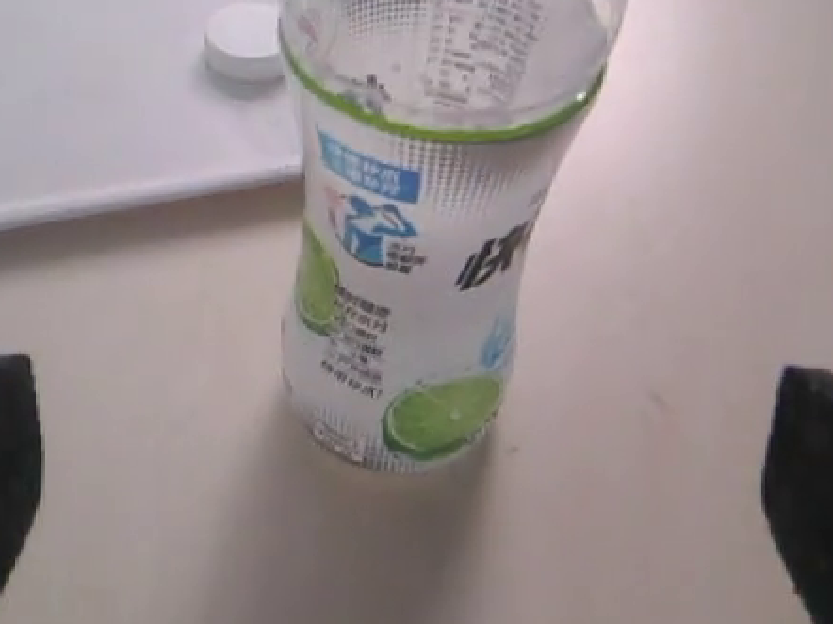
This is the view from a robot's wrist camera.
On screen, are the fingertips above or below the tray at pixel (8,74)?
below

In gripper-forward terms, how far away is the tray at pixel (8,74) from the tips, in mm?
283

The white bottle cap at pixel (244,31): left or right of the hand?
left

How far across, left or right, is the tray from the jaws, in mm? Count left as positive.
169

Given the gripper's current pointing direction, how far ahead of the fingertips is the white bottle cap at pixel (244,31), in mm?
303

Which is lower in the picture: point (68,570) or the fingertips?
point (68,570)

